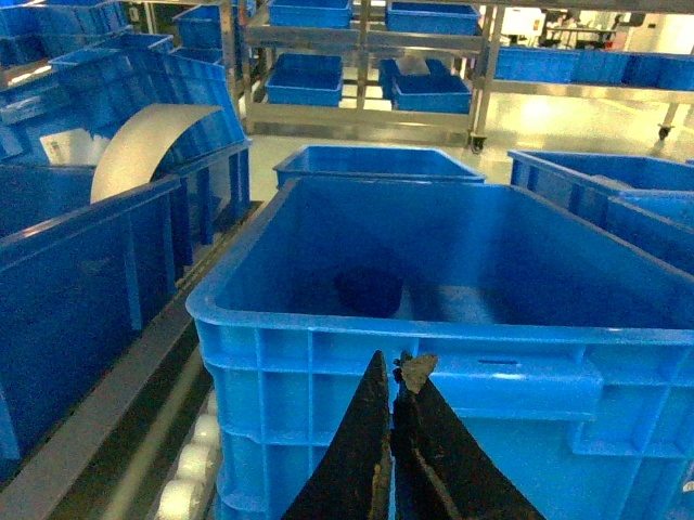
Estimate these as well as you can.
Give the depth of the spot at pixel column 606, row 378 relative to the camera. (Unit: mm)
224
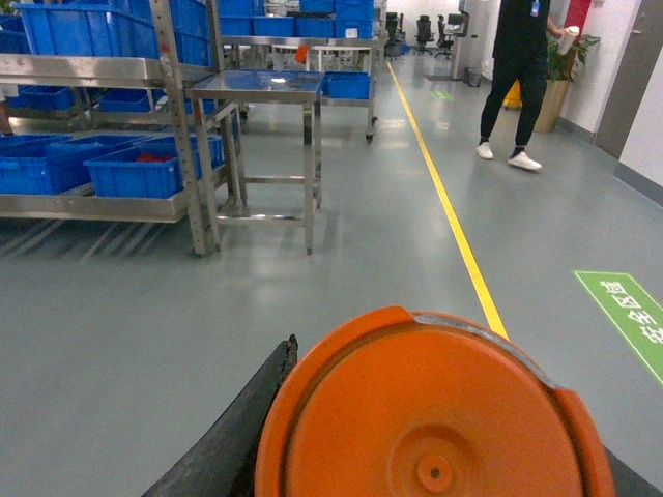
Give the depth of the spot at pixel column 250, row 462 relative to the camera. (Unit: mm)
63
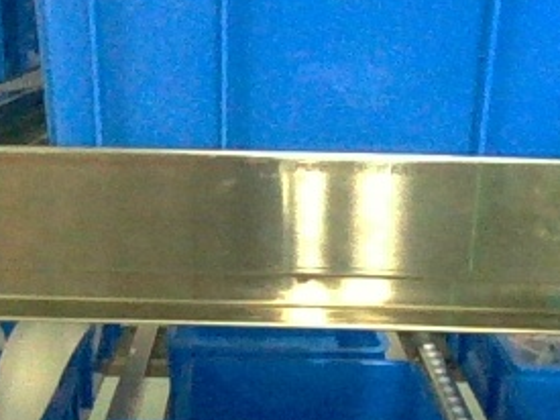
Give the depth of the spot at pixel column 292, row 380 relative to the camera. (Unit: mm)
1122
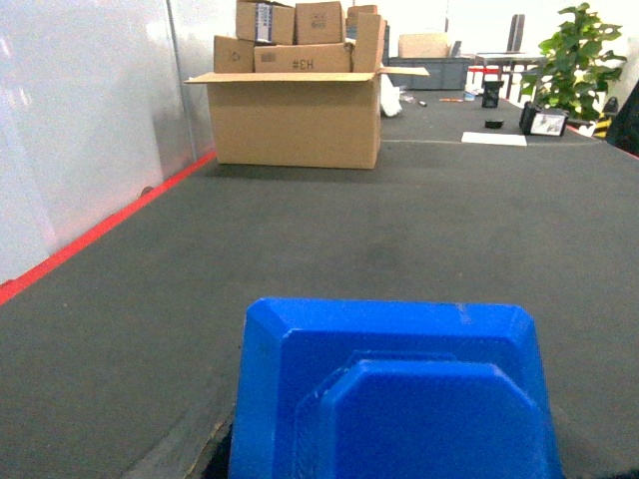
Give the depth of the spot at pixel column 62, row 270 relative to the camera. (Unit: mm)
658
